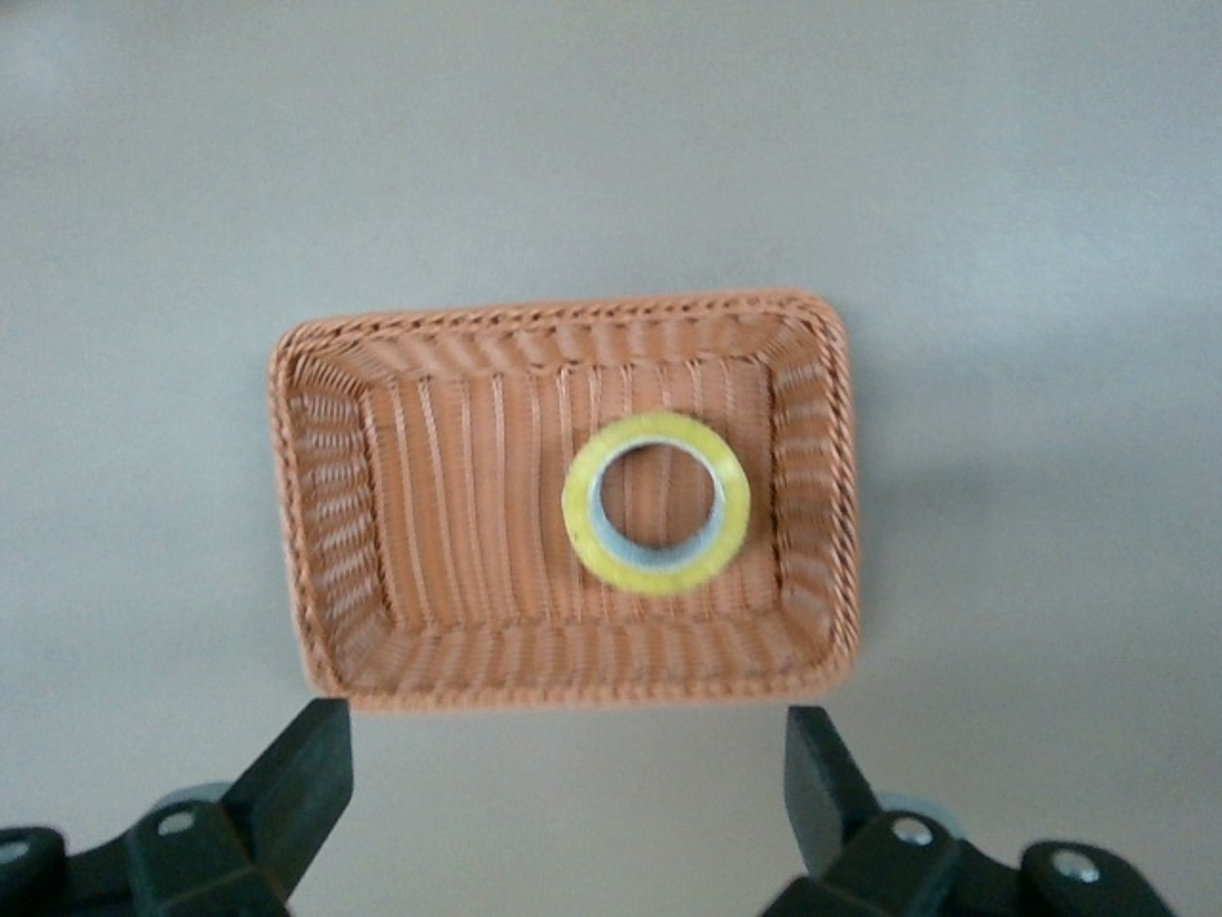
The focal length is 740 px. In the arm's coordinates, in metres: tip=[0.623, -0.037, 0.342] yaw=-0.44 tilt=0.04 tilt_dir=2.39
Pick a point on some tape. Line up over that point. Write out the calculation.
Tape: pixel (625, 564)
Spot straight below the gripper: (621, 520)
Error right in the picture ~ 0.003 m
Error up in the picture ~ -0.020 m
Picture right, in the arm's axes = (cos(yaw), sin(yaw)) = (cos(-0.44), sin(-0.44)) = (0.905, -0.426)
Picture up, in the arm's axes = (-sin(yaw), cos(yaw)) = (0.426, 0.905)
Move = error right * picture right + error up * picture up = 0.003 * (0.905, -0.426) + (-0.020) * (0.426, 0.905) = (-0.006, -0.019) m
New position = tip + move = (0.623, -0.037) + (-0.006, -0.019) = (0.617, -0.056) m
Distance to move = sqrt((-0.006)**2 + (-0.019)**2) = 0.01992 m
Lined up before moving (within 0.02 m)? 0.01992 < 0.02, so yes
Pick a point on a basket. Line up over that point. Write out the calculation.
Basket: pixel (430, 430)
Spot straight below the gripper: (621, 520)
Error right in the picture ~ -0.128 m
Error up in the picture ~ 0.063 m
Picture right, in the arm's axes = (cos(yaw), sin(yaw)) = (cos(-0.44), sin(-0.44)) = (0.905, -0.426)
Picture up, in the arm's axes = (-sin(yaw), cos(yaw)) = (0.426, 0.905)
Move = error right * picture right + error up * picture up = -0.128 * (0.905, -0.426) + 0.063 * (0.426, 0.905) = (-0.089, 0.112) m
New position = tip + move = (0.623, -0.037) + (-0.089, 0.112) = (0.534, 0.075) m
Distance to move = sqrt((-0.089)**2 + 0.112**2) = 0.143 m
Lined up before moving (within 0.02 m)? 0.143 >= 0.02, so no
